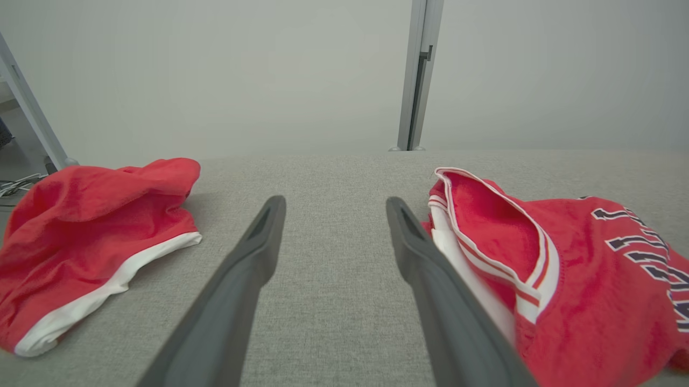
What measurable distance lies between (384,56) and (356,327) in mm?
589

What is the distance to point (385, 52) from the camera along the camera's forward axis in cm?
60.7

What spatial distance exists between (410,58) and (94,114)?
82.8 cm

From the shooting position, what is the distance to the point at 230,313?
0.060 metres

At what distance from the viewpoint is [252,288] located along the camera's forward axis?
70 millimetres

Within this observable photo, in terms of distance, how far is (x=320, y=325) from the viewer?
19.8cm

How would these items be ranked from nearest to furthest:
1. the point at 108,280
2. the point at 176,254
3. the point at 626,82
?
the point at 108,280
the point at 176,254
the point at 626,82

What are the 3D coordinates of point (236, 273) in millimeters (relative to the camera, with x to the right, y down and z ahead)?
(-28, 23, 68)

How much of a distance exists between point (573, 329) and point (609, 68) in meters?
0.785

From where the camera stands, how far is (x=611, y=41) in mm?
586

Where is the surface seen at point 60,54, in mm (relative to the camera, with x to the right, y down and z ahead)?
(-679, -316, 586)

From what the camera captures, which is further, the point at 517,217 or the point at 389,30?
the point at 389,30

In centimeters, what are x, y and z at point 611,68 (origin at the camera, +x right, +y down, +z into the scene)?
(66.2, -29.2, 62.0)

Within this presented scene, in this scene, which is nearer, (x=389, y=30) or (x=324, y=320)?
(x=324, y=320)

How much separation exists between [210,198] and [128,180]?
0.376 ft

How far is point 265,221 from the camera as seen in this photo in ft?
0.287

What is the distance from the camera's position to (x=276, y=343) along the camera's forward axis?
189 millimetres

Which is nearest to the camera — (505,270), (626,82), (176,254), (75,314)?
(505,270)

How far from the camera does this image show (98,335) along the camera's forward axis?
0.644ft

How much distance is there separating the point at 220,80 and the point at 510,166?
0.640m

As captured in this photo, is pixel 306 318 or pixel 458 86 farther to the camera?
pixel 458 86

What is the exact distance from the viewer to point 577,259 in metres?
0.199

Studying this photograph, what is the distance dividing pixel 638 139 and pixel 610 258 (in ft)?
2.825
